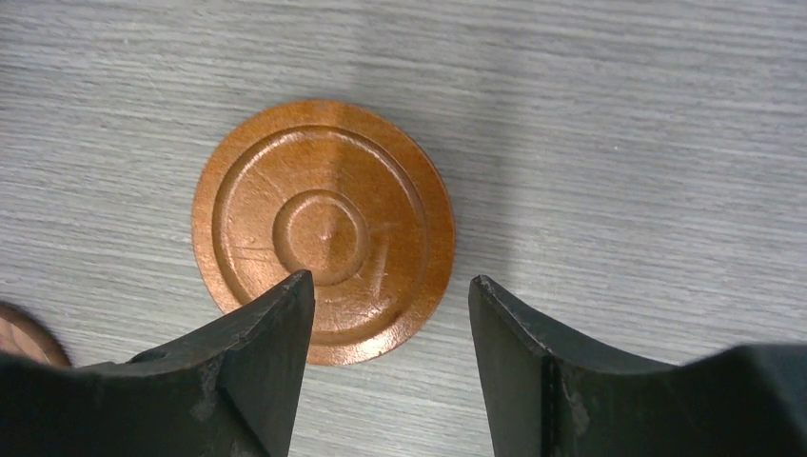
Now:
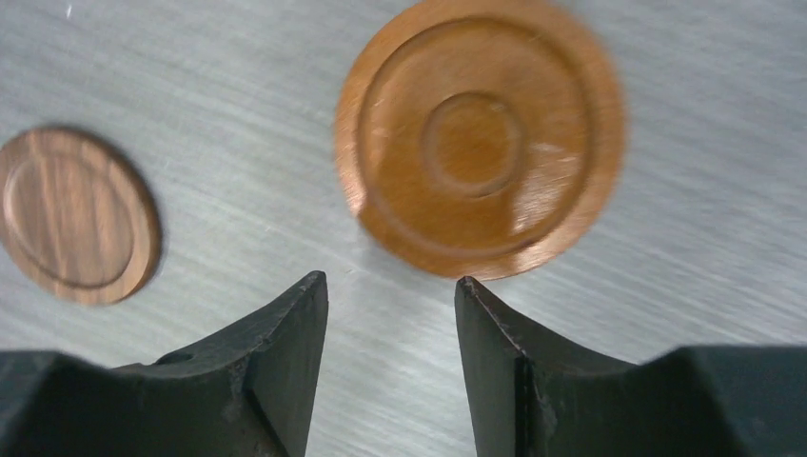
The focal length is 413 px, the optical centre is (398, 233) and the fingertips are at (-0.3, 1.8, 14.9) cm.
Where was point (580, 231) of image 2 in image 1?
[427, 314]
